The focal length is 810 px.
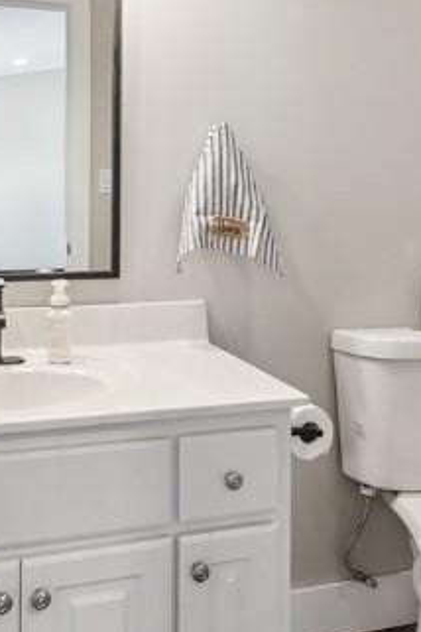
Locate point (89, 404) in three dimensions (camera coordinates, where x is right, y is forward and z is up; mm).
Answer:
(-220, 1498, -154)

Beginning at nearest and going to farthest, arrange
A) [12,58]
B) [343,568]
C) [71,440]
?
[71,440]
[12,58]
[343,568]

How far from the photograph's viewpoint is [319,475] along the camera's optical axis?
2309 millimetres

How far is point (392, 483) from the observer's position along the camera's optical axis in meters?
2.20

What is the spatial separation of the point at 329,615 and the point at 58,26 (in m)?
1.74

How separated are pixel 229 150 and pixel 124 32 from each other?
0.39 metres

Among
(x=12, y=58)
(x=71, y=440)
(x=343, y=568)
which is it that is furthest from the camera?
(x=343, y=568)

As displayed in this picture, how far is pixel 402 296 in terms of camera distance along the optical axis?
2340 millimetres

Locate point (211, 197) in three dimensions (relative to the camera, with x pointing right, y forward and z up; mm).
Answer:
(2, 1992, 298)

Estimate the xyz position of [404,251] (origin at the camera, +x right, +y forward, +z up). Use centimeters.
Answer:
(55, 233, 19)

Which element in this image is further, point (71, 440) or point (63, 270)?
point (63, 270)

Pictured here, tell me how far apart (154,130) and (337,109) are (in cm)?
54

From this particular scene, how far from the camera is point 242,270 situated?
2147mm

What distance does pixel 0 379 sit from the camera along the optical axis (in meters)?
1.75

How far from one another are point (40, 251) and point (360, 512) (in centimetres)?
117

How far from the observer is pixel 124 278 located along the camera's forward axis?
79.8 inches

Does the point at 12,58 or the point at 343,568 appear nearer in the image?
the point at 12,58

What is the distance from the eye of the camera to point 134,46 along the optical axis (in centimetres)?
195

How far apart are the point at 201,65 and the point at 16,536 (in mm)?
1209

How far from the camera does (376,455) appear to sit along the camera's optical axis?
219cm

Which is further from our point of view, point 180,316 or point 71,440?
point 180,316

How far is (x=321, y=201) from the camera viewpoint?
221cm

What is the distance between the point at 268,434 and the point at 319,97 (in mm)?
1007
